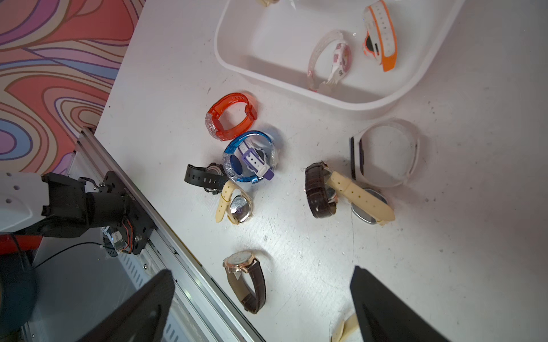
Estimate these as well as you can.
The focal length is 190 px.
Q: How far away does point [202, 302] sit from the point where this was shot (cm)?
A: 29.9
Q: What's the range from the camera to point [376, 33] (cm)?
A: 20.5
Q: Farther one, point [247, 151] or point [374, 306]?
A: point [247, 151]
